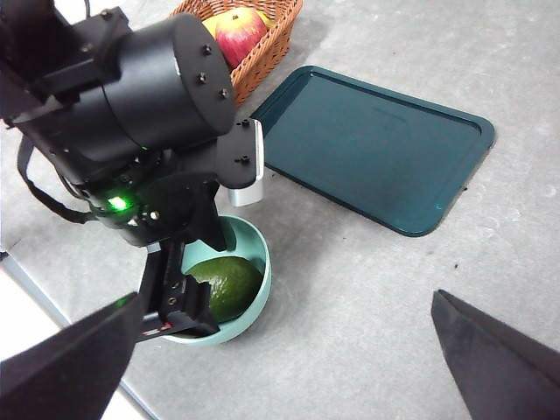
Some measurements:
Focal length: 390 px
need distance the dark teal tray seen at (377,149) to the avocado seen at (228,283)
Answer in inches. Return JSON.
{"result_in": 8.9}

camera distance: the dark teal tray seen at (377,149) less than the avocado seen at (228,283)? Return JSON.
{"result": false}

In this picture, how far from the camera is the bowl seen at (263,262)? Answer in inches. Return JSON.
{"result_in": 14.3}

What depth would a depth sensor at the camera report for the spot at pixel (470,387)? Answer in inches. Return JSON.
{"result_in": 4.0}

